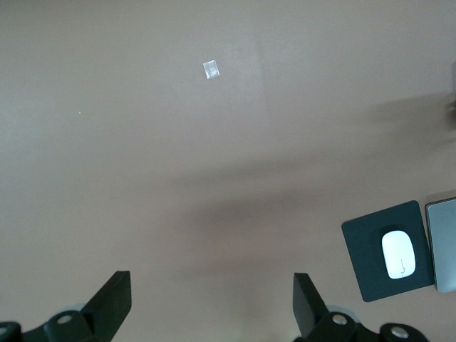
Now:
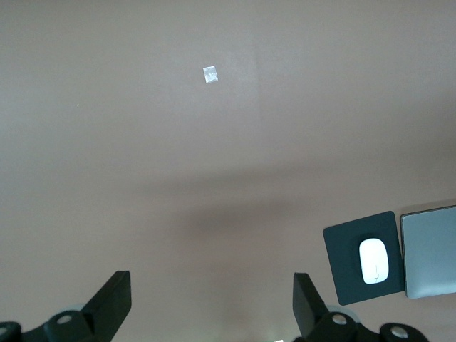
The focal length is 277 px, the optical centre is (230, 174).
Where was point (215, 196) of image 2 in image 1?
[225, 195]
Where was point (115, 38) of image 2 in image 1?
[111, 41]
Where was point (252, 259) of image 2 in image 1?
[268, 258]
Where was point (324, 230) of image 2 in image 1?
[343, 224]
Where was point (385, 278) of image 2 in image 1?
[412, 272]
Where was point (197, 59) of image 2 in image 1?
[196, 54]
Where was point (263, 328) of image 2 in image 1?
[284, 327]
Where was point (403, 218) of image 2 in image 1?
[429, 207]
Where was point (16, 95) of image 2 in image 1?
[19, 107]
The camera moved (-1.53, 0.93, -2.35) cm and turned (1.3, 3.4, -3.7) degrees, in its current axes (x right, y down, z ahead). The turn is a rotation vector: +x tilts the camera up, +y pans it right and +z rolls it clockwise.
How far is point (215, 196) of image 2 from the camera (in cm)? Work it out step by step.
In image 1: (225, 195)
Lens distortion: small
Without the rotation = (225, 195) rotated by (-1.3, -3.4, 3.7) degrees = (207, 201)
Parallax in x = 207 - 215 = -8 px, too small to triangulate
Depth by eye ~ 60.3 cm
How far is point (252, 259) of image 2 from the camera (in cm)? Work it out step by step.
In image 1: (268, 258)
Lens distortion: small
Without the rotation = (268, 258) rotated by (-1.3, -3.4, 3.7) degrees = (246, 266)
Parallax in y = 266 - 259 = 7 px, too small to triangulate
Depth by eye ~ 63.4 cm
